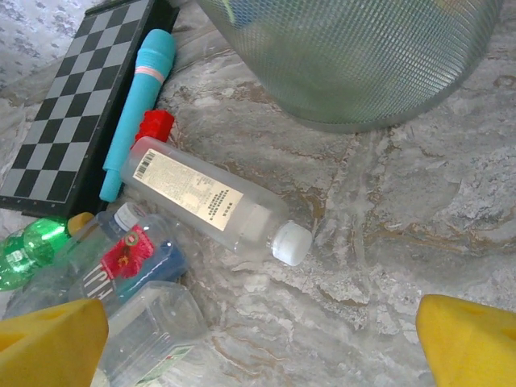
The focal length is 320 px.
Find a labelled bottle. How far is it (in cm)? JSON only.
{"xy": [230, 209], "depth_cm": 24.3}
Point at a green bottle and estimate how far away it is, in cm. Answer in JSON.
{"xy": [29, 249], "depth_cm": 33.6}
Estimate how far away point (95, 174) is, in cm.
37.7
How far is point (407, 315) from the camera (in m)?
0.219
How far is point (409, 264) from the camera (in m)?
0.230
